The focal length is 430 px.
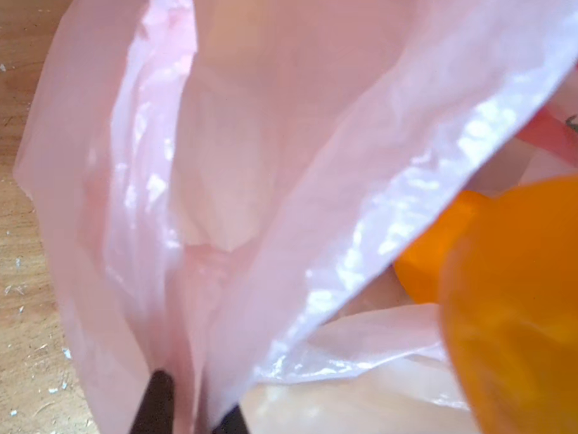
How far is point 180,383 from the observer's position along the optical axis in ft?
0.308

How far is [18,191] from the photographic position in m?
0.207

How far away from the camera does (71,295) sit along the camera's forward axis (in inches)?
8.57

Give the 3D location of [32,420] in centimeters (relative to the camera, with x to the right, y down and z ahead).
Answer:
(-13.4, 10.0, 21.4)

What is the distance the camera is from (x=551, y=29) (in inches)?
2.82

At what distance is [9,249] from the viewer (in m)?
0.206

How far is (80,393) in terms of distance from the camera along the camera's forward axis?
0.738 ft

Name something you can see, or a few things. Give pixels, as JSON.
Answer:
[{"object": "film", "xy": [291, 46]}]

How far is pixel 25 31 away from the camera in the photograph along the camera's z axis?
0.206 m

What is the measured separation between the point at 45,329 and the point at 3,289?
0.031 metres

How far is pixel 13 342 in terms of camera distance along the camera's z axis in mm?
208

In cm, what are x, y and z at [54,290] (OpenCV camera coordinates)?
(-12.6, 3.8, 21.6)
